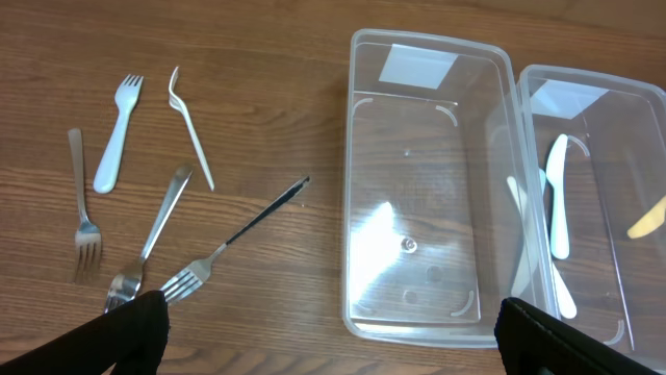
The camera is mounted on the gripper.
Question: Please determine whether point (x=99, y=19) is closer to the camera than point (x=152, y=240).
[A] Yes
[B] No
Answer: [B]

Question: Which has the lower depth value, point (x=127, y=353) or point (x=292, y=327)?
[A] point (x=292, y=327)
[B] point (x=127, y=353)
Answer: [B]

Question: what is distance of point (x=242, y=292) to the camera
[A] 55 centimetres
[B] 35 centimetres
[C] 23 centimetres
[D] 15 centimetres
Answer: [B]

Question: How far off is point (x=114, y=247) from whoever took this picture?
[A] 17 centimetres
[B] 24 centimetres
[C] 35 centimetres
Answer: [C]

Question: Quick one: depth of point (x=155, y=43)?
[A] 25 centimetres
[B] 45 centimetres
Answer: [B]

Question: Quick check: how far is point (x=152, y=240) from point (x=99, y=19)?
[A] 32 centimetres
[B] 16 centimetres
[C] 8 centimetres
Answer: [A]

